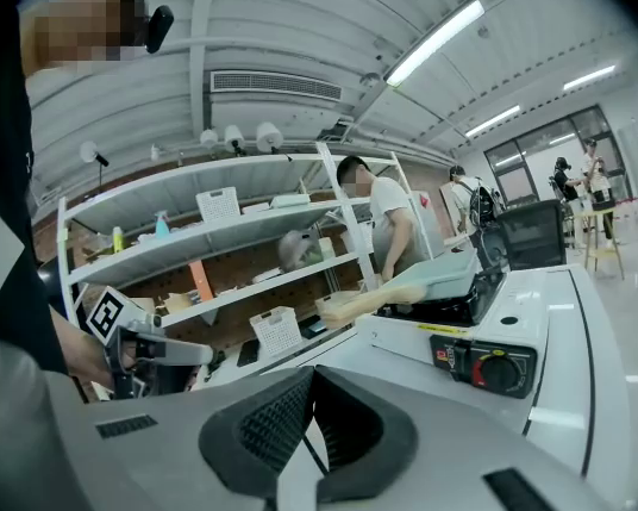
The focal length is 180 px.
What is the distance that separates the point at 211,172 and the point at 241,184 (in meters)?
0.294

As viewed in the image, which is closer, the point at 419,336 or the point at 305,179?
the point at 419,336

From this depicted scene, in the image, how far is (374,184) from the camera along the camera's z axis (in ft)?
3.038

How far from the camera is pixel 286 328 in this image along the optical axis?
37.57 inches

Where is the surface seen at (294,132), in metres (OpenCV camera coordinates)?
(-0.268, -1.382, 1.838)

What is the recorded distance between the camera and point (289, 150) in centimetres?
199.0

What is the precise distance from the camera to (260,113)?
143.7 cm

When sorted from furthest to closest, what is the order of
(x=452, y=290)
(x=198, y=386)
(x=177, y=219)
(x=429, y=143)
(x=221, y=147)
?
(x=429, y=143)
(x=221, y=147)
(x=177, y=219)
(x=198, y=386)
(x=452, y=290)

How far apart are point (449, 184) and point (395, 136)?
4.895 feet

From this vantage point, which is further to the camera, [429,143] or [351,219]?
[429,143]

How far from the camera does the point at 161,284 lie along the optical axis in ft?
3.937

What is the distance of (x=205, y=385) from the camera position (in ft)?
2.248

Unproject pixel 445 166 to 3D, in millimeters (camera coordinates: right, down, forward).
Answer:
(3049, -2236, 3683)

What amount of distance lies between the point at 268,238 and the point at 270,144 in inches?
30.66

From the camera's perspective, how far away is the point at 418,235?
863 mm

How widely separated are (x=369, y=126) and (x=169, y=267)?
312.8 centimetres

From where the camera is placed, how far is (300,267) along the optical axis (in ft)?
3.746

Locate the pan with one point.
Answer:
(449,272)
